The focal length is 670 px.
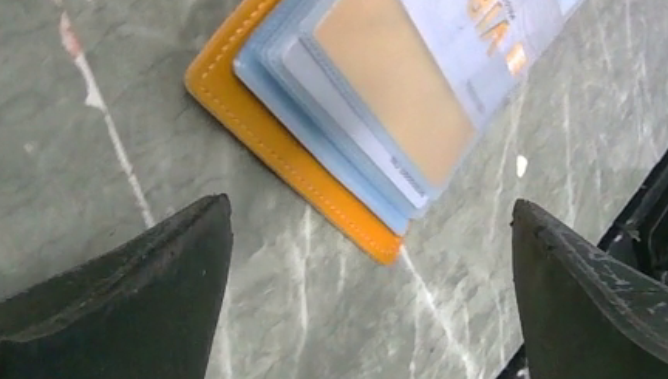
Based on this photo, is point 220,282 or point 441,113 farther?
point 441,113

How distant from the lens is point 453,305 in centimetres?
26.5

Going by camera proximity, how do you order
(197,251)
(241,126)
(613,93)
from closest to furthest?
(197,251) → (241,126) → (613,93)

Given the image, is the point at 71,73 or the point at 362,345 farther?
the point at 362,345

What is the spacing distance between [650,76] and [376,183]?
288mm

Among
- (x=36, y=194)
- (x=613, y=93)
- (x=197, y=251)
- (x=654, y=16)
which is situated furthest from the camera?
(x=654, y=16)

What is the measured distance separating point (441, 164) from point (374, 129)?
0.117 ft

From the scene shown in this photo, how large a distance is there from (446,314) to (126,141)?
14.5 cm

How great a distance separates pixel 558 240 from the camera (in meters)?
0.11

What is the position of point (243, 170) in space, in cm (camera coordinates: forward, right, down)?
(19.4, -2.5, -0.6)

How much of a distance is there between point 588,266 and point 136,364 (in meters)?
0.07

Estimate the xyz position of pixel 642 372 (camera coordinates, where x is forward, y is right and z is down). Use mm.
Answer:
(70, 33, 20)

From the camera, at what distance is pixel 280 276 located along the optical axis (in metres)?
0.20

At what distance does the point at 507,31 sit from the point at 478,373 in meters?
0.14

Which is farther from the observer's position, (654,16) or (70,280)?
(654,16)

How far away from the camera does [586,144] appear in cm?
34.8

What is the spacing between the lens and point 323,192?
8.16 inches

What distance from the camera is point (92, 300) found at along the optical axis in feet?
0.30

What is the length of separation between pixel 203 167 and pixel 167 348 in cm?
7.9

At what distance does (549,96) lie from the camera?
1.051 feet

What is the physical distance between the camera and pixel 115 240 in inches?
6.64

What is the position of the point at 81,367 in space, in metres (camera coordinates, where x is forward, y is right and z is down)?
(0.084, -0.030, 0.021)

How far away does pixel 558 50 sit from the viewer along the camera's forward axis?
12.88 inches
